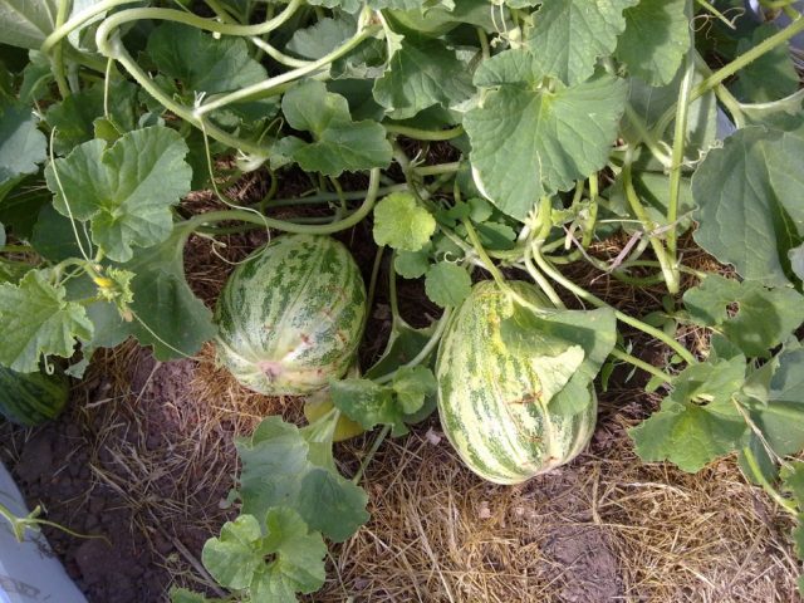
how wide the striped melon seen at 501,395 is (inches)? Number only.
6.1
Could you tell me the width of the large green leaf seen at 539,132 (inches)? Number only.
6.0
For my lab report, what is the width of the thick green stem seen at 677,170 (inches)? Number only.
0.4
